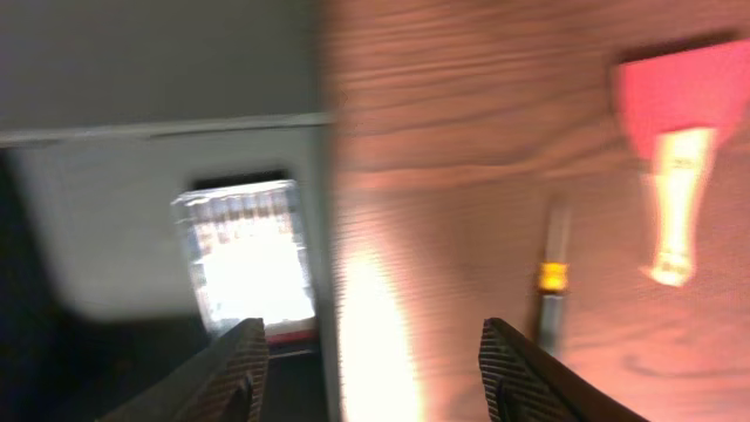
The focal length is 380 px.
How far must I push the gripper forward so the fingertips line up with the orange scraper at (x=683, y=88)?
203 millimeters.
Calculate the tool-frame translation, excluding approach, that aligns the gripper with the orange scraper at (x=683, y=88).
Right by 216 millimeters / up by 39 millimeters.
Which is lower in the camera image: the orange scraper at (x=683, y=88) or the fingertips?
The fingertips.
